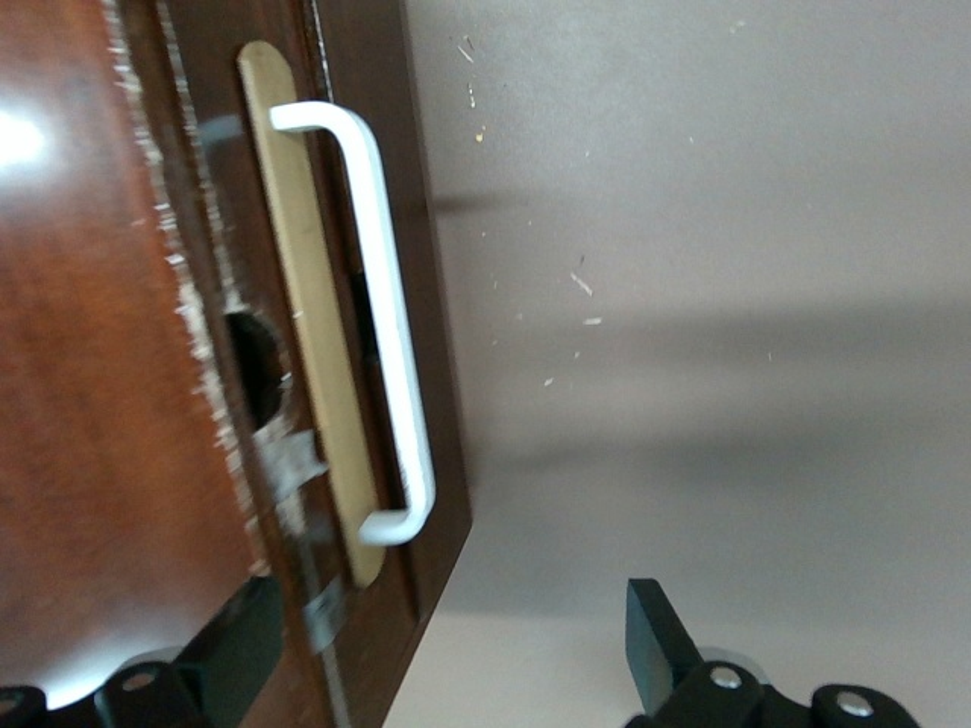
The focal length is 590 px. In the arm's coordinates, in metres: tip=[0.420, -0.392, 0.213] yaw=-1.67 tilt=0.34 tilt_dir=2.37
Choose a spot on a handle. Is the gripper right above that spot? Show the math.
Handle: at (387, 320)
Where the gripper would land: (547, 352)
Offset right in the picture ≈ -0.036 m
Offset up in the picture ≈ 0.062 m
Picture right, in the arm's axes = (cos(yaw), sin(yaw)) = (cos(-1.67), sin(-1.67)) = (-0.099, -0.995)
Picture up, in the arm's axes = (-sin(yaw), cos(yaw)) = (0.995, -0.099)
Move = offset right × picture right + offset up × picture up = -0.036 × (-0.099, -0.995) + 0.062 × (0.995, -0.099) = (0.065, 0.030) m
Target = tip + move = (0.420, -0.392) + (0.065, 0.030) = (0.485, -0.362) m
Distance to move = √(0.065² + 0.030²) = 0.072 m
Lined up (within 0.02 m)? 0.072 ≥ 0.02, so no
